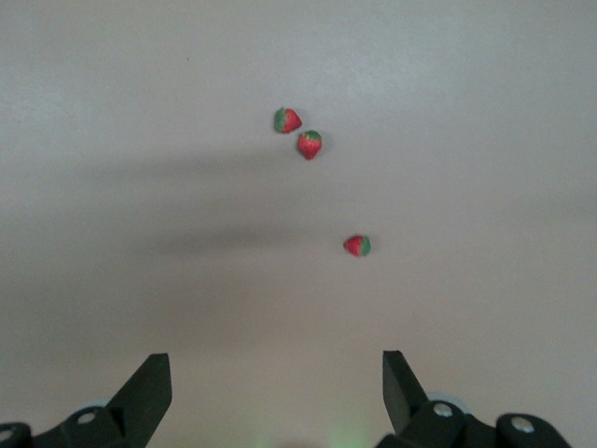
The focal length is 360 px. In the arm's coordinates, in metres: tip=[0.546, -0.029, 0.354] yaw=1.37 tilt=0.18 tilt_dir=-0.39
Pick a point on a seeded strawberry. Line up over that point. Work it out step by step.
Seeded strawberry: pixel (357, 245)
Where the gripper would land: (298, 194)
Gap right in the image: about 0.084 m
Gap up in the image: about -0.070 m
Image right, in the arm's axes = (cos(yaw), sin(yaw)) = (cos(1.37), sin(1.37)) = (0.199, 0.980)
Image up, in the arm's axes = (-sin(yaw), cos(yaw)) = (-0.980, 0.199)
Move = gap right * image right + gap up * image up = 0.084 * (0.199, 0.980) + (-0.070) * (-0.980, 0.199) = (0.085, 0.068) m
Goal = tip + move = (0.546, -0.029) + (0.085, 0.068) = (0.631, 0.039) m
Length of the move = sqrt(0.085^2 + 0.068^2) = 0.109 m
Lined up before moving (within 0.02 m)? 0.109 >= 0.02, so no
